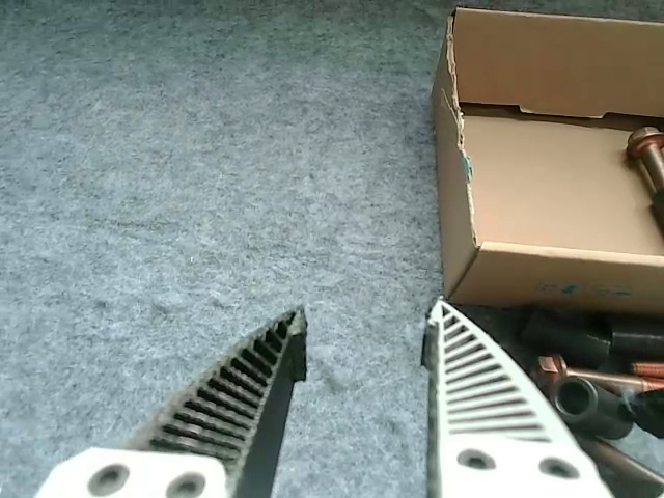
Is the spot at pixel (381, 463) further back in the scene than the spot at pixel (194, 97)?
No.
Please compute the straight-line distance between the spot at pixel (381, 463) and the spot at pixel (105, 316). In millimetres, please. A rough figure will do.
136 millimeters.
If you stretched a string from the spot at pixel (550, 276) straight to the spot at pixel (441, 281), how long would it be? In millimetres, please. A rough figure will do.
51 millimeters.
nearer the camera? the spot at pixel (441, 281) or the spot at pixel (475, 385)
The spot at pixel (475, 385).
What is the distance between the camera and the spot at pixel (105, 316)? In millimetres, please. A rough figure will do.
213 millimeters.
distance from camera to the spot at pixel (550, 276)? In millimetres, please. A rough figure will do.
189 millimeters.
